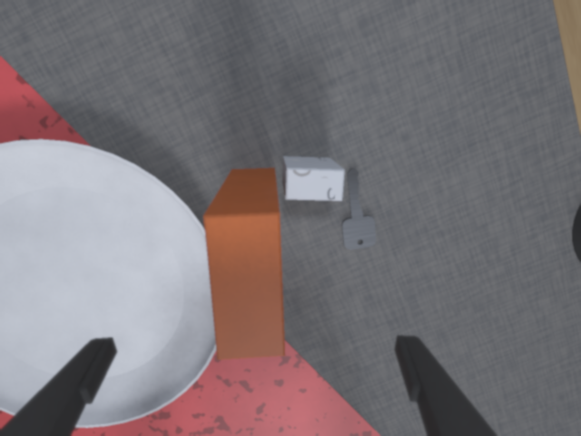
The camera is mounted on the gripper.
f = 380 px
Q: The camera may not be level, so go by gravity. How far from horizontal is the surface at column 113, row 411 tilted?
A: 32 degrees
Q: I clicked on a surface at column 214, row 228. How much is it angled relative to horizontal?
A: 0 degrees
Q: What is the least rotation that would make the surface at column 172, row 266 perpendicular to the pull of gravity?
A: 0 degrees
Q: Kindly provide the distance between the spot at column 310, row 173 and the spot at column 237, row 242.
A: 72 millimetres
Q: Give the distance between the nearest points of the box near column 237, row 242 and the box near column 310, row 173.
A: 4 millimetres
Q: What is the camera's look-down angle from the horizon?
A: 74 degrees
